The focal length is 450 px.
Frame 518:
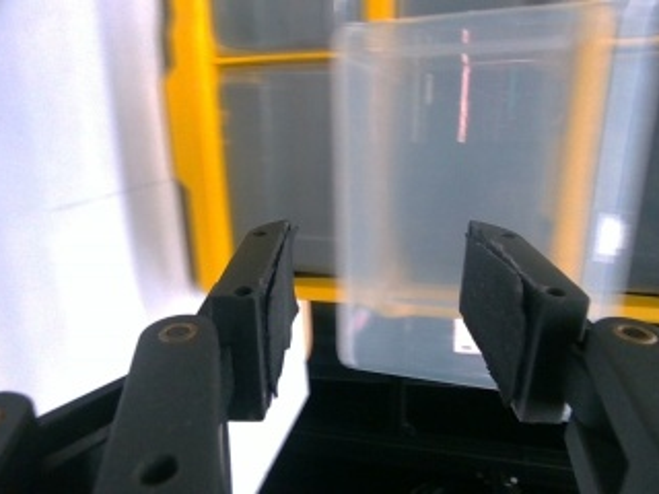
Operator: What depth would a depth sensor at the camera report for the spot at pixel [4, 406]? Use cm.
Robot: 5.8
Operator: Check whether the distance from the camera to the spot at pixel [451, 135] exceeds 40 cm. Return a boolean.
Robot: false
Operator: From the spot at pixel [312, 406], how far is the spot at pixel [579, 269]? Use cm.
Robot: 121.5
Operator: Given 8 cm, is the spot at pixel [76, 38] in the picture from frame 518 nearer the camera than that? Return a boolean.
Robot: false
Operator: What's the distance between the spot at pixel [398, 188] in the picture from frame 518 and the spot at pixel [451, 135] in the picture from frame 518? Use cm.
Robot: 3.7
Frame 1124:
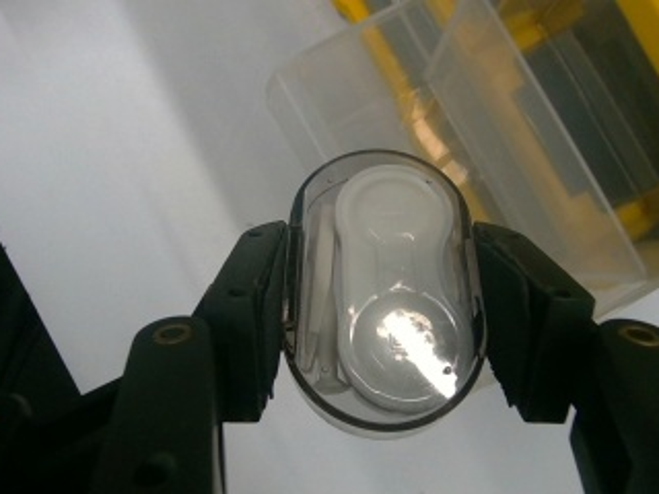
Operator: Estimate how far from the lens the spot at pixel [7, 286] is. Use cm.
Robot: 38.4
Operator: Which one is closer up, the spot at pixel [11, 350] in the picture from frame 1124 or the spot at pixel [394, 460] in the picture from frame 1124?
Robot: spot at pixel [394, 460] in the picture from frame 1124
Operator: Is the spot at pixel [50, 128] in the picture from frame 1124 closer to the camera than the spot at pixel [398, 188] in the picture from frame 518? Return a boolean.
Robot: false
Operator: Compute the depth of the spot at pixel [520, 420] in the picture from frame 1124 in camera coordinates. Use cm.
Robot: 32.4
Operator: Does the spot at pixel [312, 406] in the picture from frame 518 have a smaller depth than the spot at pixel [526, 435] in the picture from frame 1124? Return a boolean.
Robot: false
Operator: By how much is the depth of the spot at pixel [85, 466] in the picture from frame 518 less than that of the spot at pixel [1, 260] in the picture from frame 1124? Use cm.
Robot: 32.2
